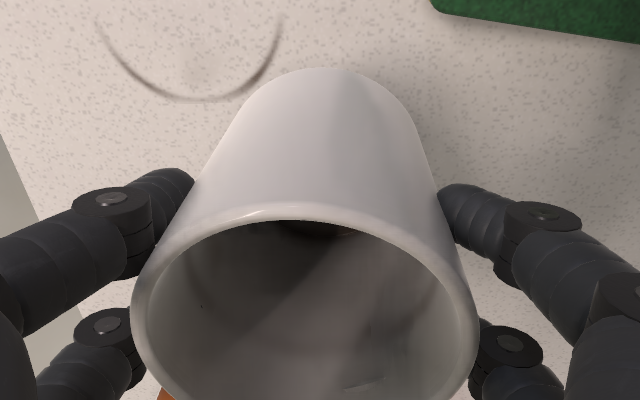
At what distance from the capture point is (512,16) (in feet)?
0.60

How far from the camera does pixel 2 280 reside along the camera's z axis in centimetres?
7.7

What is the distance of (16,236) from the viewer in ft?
0.28

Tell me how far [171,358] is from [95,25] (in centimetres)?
18.1

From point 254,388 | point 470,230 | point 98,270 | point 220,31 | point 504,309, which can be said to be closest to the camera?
point 98,270

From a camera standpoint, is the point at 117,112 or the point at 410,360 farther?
the point at 117,112

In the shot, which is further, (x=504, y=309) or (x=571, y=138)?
(x=504, y=309)

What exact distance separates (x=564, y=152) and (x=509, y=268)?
0.562 ft

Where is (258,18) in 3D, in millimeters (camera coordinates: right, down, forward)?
(-29, -86, 220)

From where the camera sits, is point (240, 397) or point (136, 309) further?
point (240, 397)

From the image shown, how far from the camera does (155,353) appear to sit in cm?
11.2

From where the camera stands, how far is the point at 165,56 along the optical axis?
0.764ft

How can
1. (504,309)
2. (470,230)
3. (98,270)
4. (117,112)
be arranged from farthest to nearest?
(504,309), (117,112), (470,230), (98,270)

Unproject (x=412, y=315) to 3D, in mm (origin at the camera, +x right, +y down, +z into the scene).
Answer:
(28, 35, 140)

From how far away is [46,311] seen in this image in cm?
8.2

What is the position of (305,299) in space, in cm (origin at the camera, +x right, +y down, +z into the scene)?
(-0.5, 3.6, 16.9)

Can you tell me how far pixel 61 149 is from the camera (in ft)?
0.87

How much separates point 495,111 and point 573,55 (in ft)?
0.14

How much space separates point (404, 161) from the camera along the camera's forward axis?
4.62 inches

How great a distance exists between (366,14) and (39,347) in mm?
630

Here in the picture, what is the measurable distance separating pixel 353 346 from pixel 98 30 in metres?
0.19

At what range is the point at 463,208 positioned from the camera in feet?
0.38

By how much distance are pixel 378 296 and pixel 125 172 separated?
181 mm
